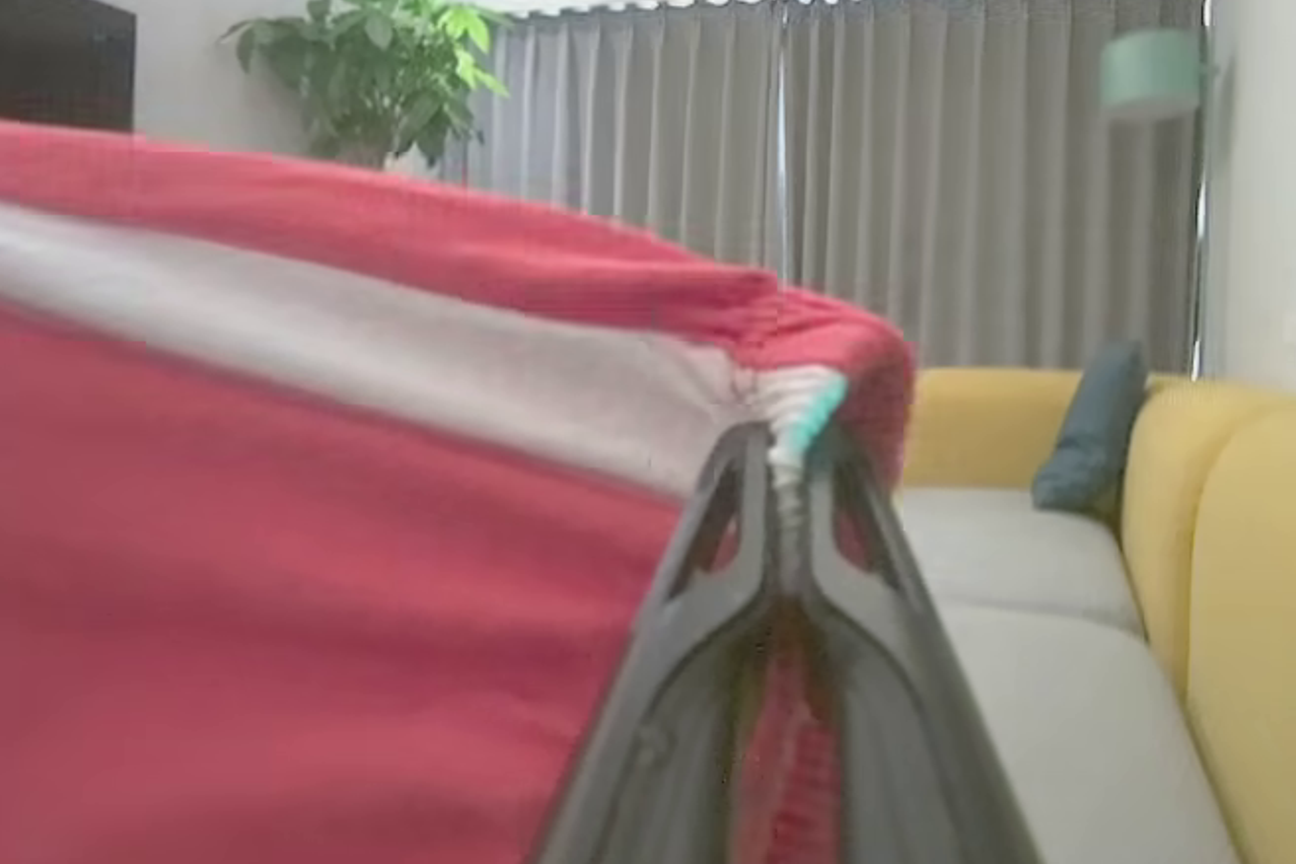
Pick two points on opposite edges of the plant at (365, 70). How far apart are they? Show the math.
True span ≈ 65.1 cm
Opposite edges: (304, 121), (453, 0)
Span in pixels = √((453 − 304)² + (121 − 0)²) = 192 px
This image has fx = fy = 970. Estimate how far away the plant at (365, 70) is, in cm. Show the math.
Distance from the camera = focal length × true span ÷ span in pixels = 970 × 65.1 ÷ 192 = 328.9 cm
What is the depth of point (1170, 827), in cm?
79.5
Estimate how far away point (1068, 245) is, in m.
3.55
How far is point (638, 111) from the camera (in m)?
3.95
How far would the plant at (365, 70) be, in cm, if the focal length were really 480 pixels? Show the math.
Distance from the camera = focal length × true span ÷ span in pixels = 480 × 65.1 ÷ 192 = 162.7 cm
